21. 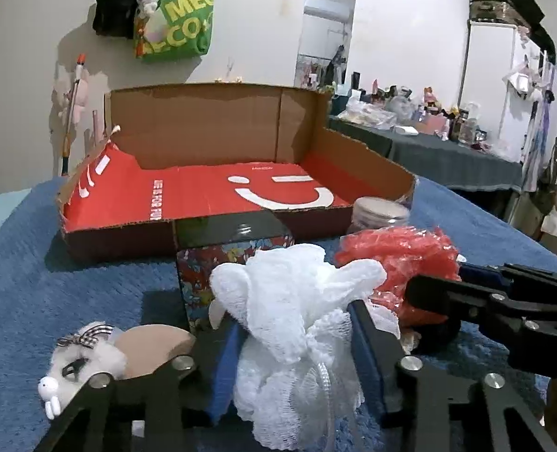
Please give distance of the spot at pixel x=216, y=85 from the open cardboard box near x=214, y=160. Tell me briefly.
Best guess: 12.6 centimeters.
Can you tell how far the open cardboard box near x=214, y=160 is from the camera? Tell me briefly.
46.6 centimeters from the camera.
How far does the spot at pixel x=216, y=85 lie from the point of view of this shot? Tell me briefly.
About 40.8 centimeters.
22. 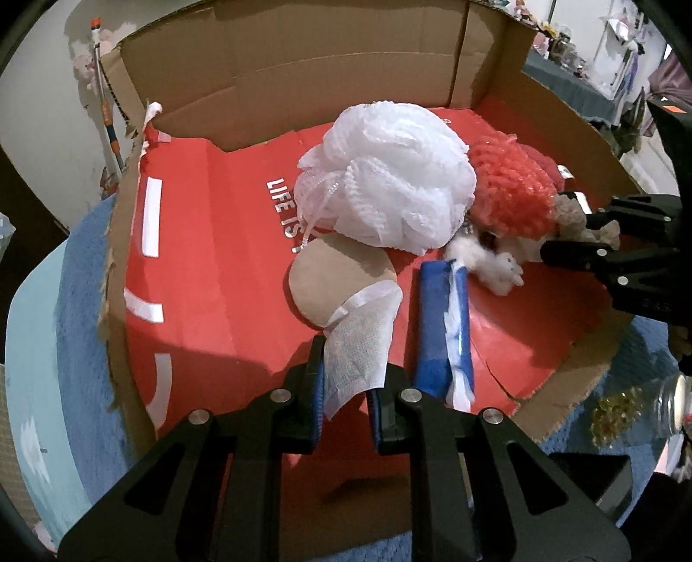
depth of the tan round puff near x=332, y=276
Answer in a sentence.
The tan round puff near x=332, y=276 sits about 12.9 centimeters away.
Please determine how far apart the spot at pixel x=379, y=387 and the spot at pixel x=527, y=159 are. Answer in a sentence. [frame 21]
I get 238.8 centimeters.
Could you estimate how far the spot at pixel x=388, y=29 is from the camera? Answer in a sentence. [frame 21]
It's about 130.6 centimeters away.
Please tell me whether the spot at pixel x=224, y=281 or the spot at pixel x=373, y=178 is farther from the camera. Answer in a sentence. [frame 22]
The spot at pixel x=224, y=281, it's more distant.
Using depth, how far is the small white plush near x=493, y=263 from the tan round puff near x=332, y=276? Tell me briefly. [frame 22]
Roughly 8.8 centimeters.
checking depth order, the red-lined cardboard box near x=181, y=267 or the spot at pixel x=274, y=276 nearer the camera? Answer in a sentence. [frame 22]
I'd say the red-lined cardboard box near x=181, y=267.
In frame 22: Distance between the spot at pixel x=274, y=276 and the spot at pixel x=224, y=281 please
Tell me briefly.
Looks like 2.8 centimeters.
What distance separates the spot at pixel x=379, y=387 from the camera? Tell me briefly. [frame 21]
Close to 6.6 centimeters.
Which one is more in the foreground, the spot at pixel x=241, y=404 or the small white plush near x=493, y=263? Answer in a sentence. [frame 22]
The spot at pixel x=241, y=404 is closest.
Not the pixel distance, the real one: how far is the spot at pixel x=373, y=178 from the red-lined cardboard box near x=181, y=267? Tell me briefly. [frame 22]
approx 10.2 centimeters
